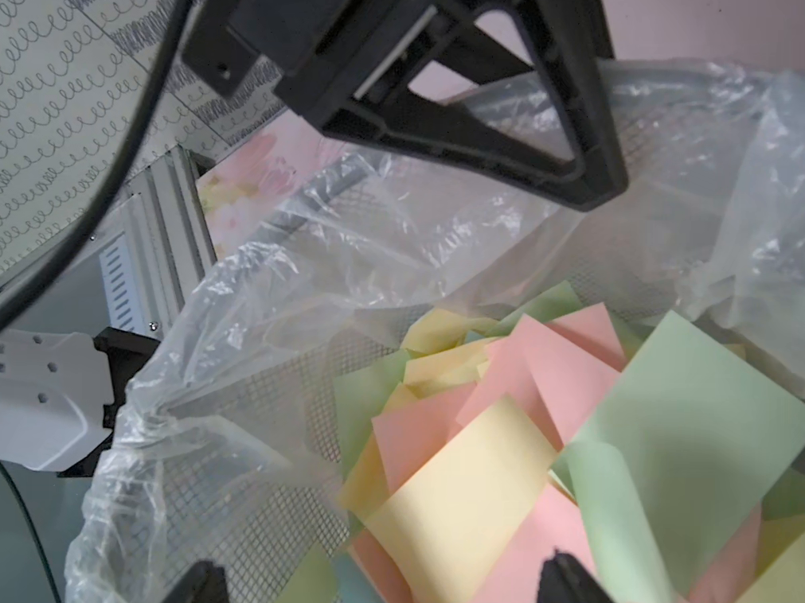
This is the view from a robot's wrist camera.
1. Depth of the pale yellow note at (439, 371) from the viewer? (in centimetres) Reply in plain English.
From where the picture was taken, the pale yellow note at (439, 371) is about 22.5 centimetres away.
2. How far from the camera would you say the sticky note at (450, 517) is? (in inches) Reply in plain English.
The range from the camera to the sticky note at (450, 517) is 7.6 inches.
